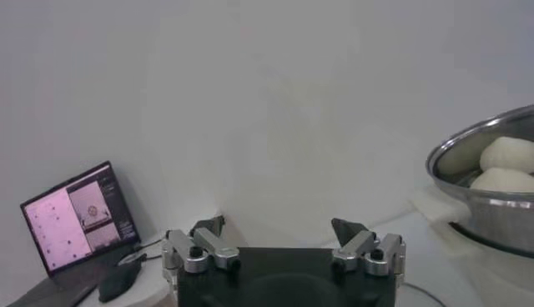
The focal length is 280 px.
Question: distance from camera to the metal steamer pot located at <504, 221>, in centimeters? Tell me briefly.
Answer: About 28.3 cm.

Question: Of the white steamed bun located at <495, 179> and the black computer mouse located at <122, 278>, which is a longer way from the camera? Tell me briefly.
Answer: The black computer mouse is further away.

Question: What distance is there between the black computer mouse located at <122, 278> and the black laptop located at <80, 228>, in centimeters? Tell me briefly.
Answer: It's about 41.0 cm.

